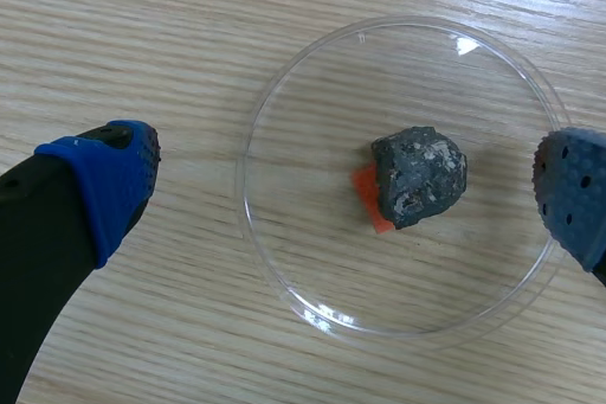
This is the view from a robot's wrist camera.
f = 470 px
Prompt: Any idea how wide the small grey stone near 423,166 is, in cm? Number only.
Response: 2.5

